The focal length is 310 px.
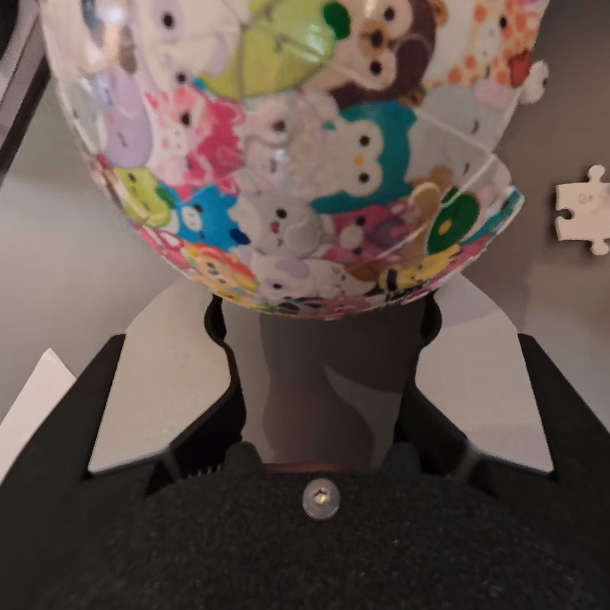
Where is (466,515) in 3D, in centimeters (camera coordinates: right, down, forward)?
(2.5, 3.1, 4.8)

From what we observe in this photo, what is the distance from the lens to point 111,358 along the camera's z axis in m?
0.083

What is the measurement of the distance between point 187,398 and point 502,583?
0.062m

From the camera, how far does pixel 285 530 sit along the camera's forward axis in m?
0.048

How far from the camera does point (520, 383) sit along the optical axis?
0.070 m

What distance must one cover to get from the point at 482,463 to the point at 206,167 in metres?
0.072

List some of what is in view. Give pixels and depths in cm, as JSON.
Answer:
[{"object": "dark edge strip", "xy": [0, 161], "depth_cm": 27.4}, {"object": "plain grey tabletop", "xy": [57, 293], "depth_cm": 23.4}]

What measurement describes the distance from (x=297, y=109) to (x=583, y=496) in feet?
0.255

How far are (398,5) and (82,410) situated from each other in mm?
92

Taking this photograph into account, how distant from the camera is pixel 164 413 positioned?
0.070m

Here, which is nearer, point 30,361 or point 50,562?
point 50,562

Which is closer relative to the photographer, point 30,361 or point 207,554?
point 207,554

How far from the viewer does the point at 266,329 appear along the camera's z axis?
6.81 inches

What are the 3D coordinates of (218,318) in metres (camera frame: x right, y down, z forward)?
(-0.027, 0.003, 0.103)

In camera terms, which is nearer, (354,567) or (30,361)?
(354,567)

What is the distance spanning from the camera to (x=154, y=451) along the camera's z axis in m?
0.064

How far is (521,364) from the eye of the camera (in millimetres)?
74

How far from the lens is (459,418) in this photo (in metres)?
0.064
